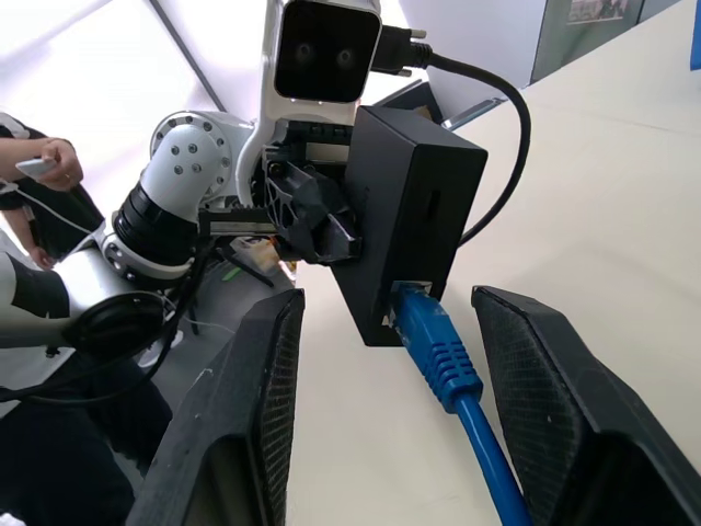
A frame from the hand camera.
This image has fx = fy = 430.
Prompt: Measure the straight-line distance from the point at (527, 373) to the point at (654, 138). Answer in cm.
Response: 39.2

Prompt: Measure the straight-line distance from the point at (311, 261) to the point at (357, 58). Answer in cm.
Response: 8.2

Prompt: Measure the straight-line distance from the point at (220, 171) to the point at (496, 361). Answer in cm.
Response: 23.3

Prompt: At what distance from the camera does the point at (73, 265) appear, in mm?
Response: 313

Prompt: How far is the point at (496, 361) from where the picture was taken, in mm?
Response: 92

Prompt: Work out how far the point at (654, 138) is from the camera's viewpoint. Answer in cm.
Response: 36.4

